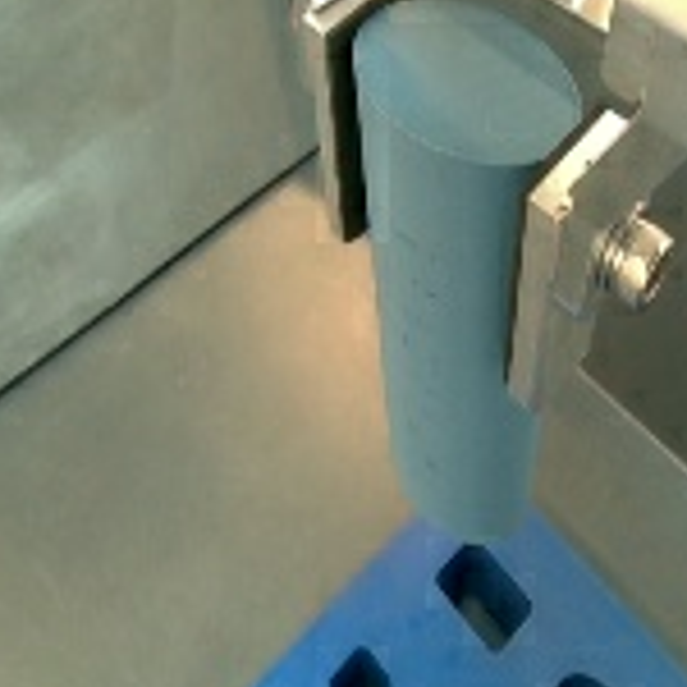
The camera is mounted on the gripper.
<question>Depth check: which is nearer the camera, pixel (x=57, y=208) or pixel (x=400, y=629)? Use a full sentence.</question>
<answer>Looking at pixel (x=57, y=208) and pixel (x=400, y=629), what sits nearer the lens is pixel (x=400, y=629).</answer>
<question>Give the depth of pixel (x=377, y=61) relative to the camera. I need it in cm. Use a full sentence.</question>
<answer>The estimated depth of pixel (x=377, y=61) from the camera is 12.4 cm.</answer>
<question>camera to pixel (x=240, y=414) distance pls
I need it in cm. Use a full sentence.</question>
<answer>Pixel (x=240, y=414) is at a depth of 47.8 cm.</answer>
<question>Depth of pixel (x=176, y=103) from the viewer, in cm? Use a full sentence.</question>
<answer>Pixel (x=176, y=103) sits 56.1 cm from the camera.</answer>
<question>How far off is pixel (x=661, y=634) from whoever took this picture, in cm? Use a full sentence.</question>
<answer>Measured from the camera, pixel (x=661, y=634) is 36.6 cm away.</answer>
<question>Kindly provide the distance between pixel (x=400, y=629) and pixel (x=661, y=634). I need it in cm. Use a full sentence.</question>
<answer>The actual distance between pixel (x=400, y=629) and pixel (x=661, y=634) is close to 15.0 cm.</answer>
<question>Pixel (x=478, y=93) is how far from the camera, in cm? Use a full sentence.</question>
<answer>The z-distance from the camera to pixel (x=478, y=93) is 11.8 cm.</answer>
